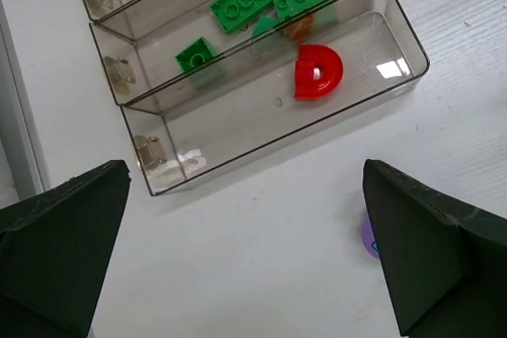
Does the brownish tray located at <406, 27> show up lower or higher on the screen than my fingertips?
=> higher
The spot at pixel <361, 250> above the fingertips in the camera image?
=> no
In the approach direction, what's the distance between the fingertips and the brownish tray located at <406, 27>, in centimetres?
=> 15.1 cm
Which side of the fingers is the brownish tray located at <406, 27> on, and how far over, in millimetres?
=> 113 mm to the right
